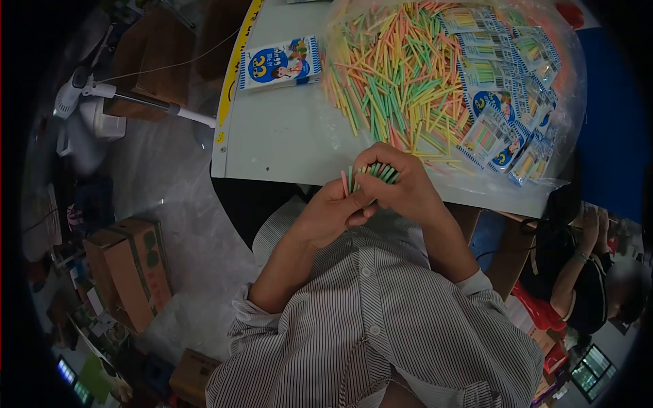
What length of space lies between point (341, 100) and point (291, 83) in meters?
0.072

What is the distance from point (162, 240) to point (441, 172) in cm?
141.1

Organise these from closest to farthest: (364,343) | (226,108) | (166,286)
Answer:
(364,343) → (226,108) → (166,286)

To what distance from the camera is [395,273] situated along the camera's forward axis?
0.861 ft

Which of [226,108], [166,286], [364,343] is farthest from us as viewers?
[166,286]

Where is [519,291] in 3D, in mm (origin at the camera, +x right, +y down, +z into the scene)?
(934, 413, 733)

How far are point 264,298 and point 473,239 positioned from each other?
2.317 ft

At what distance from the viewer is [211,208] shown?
37.16 inches

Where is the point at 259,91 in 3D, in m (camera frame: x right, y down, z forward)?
(-0.112, -0.166, 0.236)

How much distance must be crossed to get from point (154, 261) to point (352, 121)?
125.4 cm

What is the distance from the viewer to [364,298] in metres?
0.234

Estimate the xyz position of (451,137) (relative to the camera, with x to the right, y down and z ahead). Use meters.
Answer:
(0.170, -0.117, 0.275)

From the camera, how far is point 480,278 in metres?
0.264

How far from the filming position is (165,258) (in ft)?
3.123

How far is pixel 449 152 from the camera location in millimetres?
272

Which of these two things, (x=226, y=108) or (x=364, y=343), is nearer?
(x=364, y=343)

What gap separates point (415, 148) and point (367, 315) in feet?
0.742

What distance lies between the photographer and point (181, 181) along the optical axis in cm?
86.3

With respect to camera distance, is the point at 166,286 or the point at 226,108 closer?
the point at 226,108

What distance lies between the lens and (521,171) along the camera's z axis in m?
0.285

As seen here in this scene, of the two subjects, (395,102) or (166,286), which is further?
(166,286)

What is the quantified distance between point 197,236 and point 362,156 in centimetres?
112.8

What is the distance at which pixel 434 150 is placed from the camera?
0.912 ft
